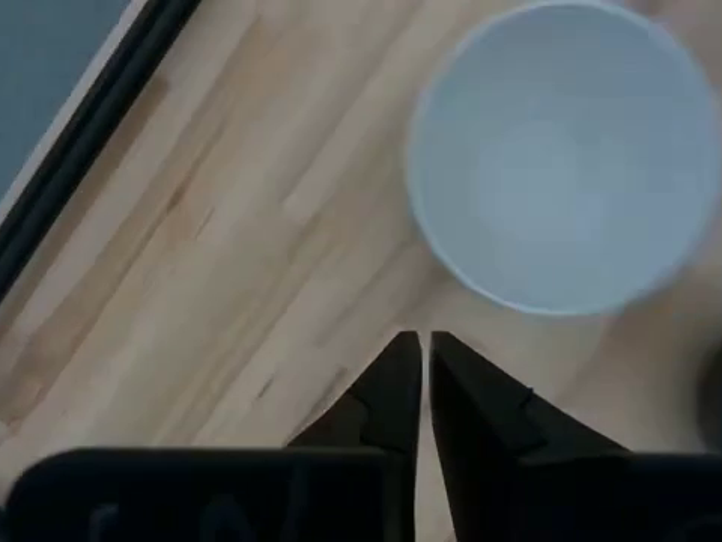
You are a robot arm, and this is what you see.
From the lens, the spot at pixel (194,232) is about 36.5 cm away.
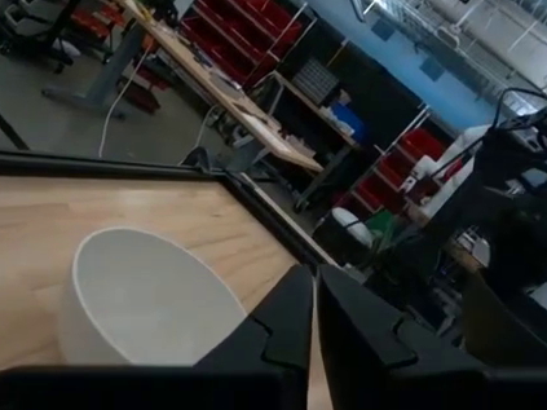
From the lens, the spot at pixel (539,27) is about 360.5 cm away.
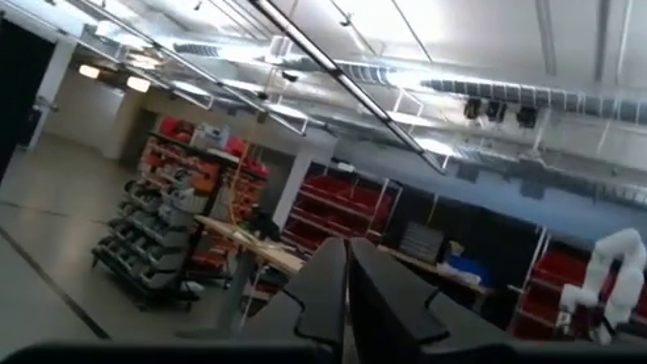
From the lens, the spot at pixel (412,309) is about 6.8 cm away.
